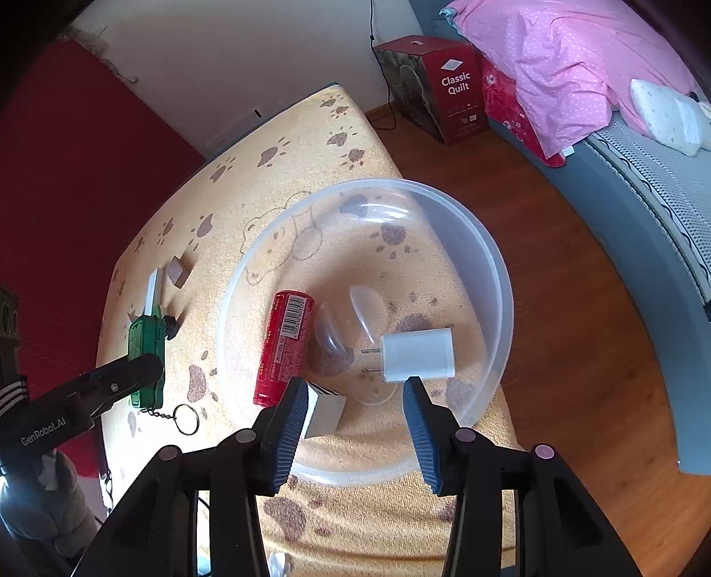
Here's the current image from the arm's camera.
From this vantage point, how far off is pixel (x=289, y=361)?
The camera is 19.0 cm from pixel (x=289, y=361).
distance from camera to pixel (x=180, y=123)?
I'd estimate 107.8 cm.
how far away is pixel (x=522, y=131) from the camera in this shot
Approximately 79.2 cm.
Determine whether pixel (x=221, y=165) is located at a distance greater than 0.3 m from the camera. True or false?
True.
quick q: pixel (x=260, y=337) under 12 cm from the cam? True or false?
False.
